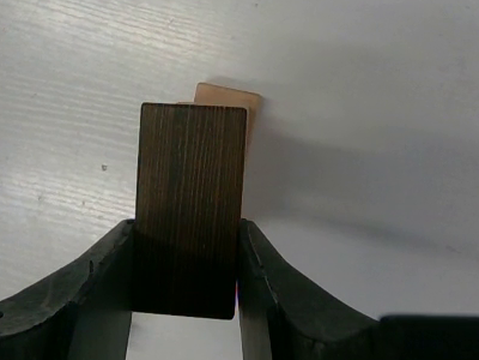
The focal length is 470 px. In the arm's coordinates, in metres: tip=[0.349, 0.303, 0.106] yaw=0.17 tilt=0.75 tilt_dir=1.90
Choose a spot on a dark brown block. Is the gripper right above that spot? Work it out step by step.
Dark brown block: pixel (192, 205)
Going straight down, the gripper lands at: (187, 232)
Gap right in the picture ≈ 0.004 m
Gap up in the picture ≈ 0.012 m
Picture right, in the arm's axes = (cos(yaw), sin(yaw)) = (cos(0.17), sin(0.17)) = (0.986, 0.169)
Picture up, in the arm's axes = (-sin(yaw), cos(yaw)) = (-0.169, 0.986)
Move = gap right * picture right + gap up * picture up = 0.004 * (0.986, 0.169) + 0.012 * (-0.169, 0.986) = (0.002, 0.013) m
New position = tip + move = (0.349, 0.303) + (0.002, 0.013) = (0.351, 0.316) m
Length of the move = sqrt(0.002^2 + 0.013^2) = 0.013 m
Lined up (within 0.02 m)? 0.013 < 0.02, so yes
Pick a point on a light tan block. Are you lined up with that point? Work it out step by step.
Light tan block: pixel (225, 95)
Going straight down, the gripper lands at: (187, 232)
Gap right in the picture ≈ 0.003 m
Gap up in the picture ≈ 0.045 m
Picture right, in the arm's axes = (cos(yaw), sin(yaw)) = (cos(0.17), sin(0.17)) = (0.986, 0.169)
Picture up, in the arm's axes = (-sin(yaw), cos(yaw)) = (-0.169, 0.986)
Move = gap right * picture right + gap up * picture up = 0.003 * (0.986, 0.169) + 0.045 * (-0.169, 0.986) = (-0.005, 0.045) m
New position = tip + move = (0.349, 0.303) + (-0.005, 0.045) = (0.344, 0.348) m
Length of the move = sqrt((-0.005)^2 + 0.045^2) = 0.045 m
Lined up (within 0.02 m)? 0.045 >= 0.02, so no
